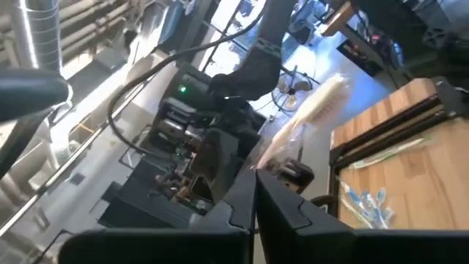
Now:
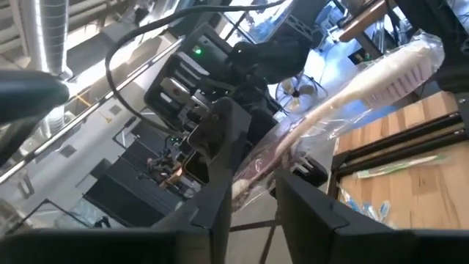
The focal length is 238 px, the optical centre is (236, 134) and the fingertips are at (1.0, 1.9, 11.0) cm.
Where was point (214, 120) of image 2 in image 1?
[207, 149]
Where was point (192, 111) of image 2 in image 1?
[188, 143]
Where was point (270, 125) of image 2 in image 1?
[255, 141]
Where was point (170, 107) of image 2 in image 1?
[169, 143]
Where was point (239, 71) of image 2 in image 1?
[222, 98]
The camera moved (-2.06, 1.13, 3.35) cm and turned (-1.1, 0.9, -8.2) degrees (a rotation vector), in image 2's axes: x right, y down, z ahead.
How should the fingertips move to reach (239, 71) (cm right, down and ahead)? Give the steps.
In image 1: (222, 98)
Lens distortion: small, but the parallax is too slight for a reliable depth
Depth ≈ 27.6 cm
Right of the camera ≈ 0.5 cm
Down from the camera ≈ -7.3 cm
From the fingertips = (right, down, depth) - fingertips = (0.5, -7.3, 27.6) - (1.0, 1.9, 11.0) = (-0.5, -9.2, 16.6) cm
Between the fingers? no
